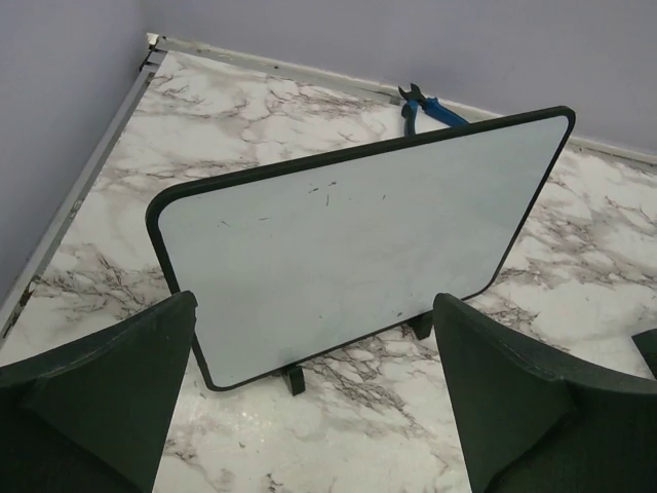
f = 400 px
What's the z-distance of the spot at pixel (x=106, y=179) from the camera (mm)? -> 436
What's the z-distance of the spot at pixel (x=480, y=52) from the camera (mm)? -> 540
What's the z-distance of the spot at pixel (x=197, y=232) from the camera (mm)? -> 215
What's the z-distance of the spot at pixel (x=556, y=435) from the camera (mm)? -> 69
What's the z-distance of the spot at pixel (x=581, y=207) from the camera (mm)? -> 546
